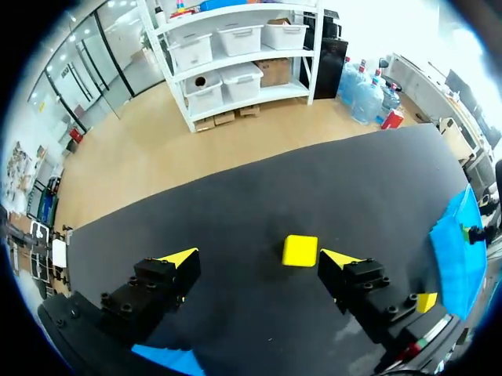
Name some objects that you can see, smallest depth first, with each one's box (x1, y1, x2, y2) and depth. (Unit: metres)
- yellow cube: [282, 235, 318, 267]; 0.153 m
- white shelf: [173, 45, 314, 82]; 0.817 m
- large water bottle: [351, 78, 384, 125]; 1.006 m
- white plastic storage bin: [185, 71, 224, 115]; 1.020 m
- white plastic storage bin: [220, 63, 264, 102]; 1.033 m
- large water bottle: [337, 56, 358, 96]; 1.079 m
- cardboard box: [254, 58, 290, 87]; 1.140 m
- large water bottle: [342, 60, 369, 107]; 1.245 m
- white shelf: [191, 80, 309, 121]; 1.253 m
- cardboard box: [195, 117, 215, 132]; 1.275 m
- cardboard box: [214, 111, 235, 125]; 1.278 m
- cardboard box: [238, 104, 260, 117]; 1.289 m

